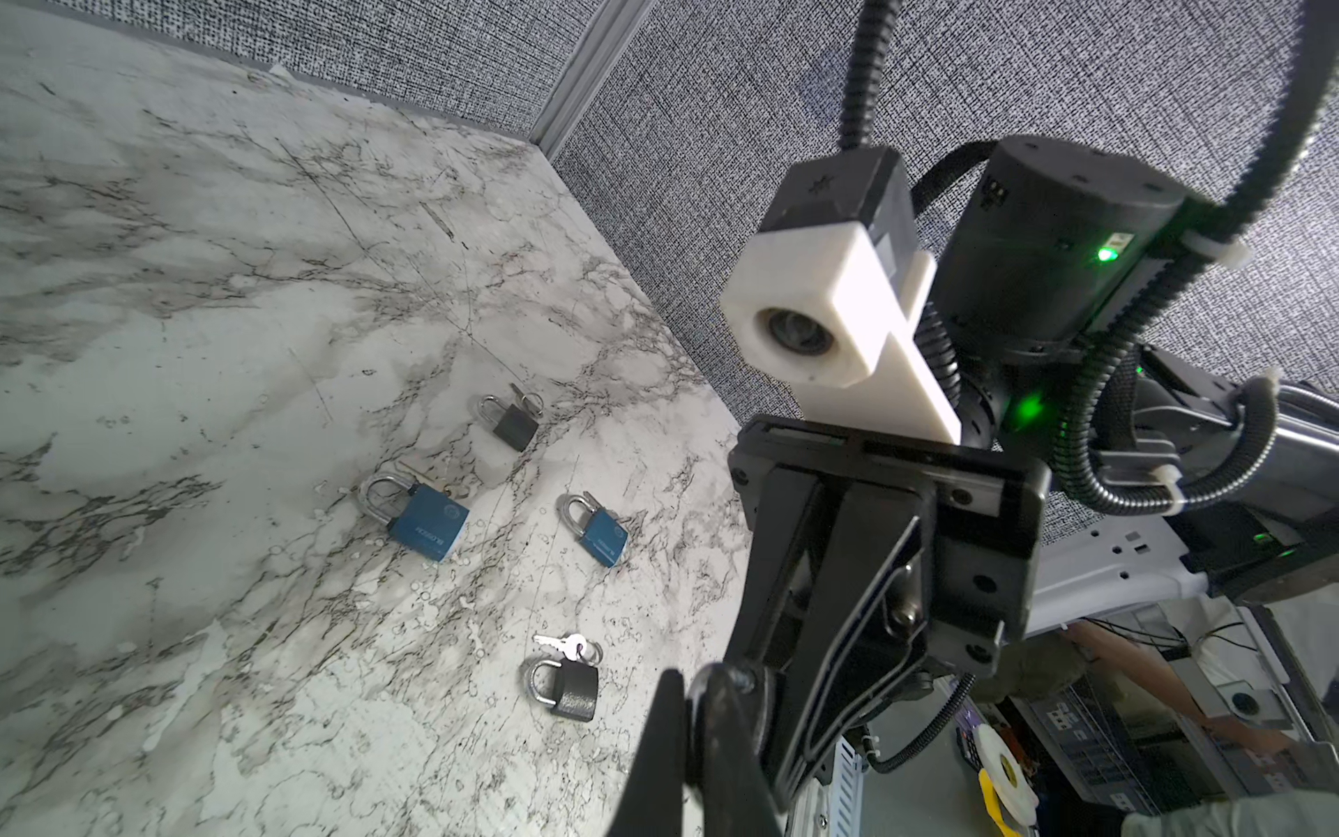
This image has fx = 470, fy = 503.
Question: Guess the length of the small dark padlock located at (574,678).
Answer: 4.6 cm.

Question: Depth to the small blue padlock located at (429,524), please.
Answer: 29.3 cm.

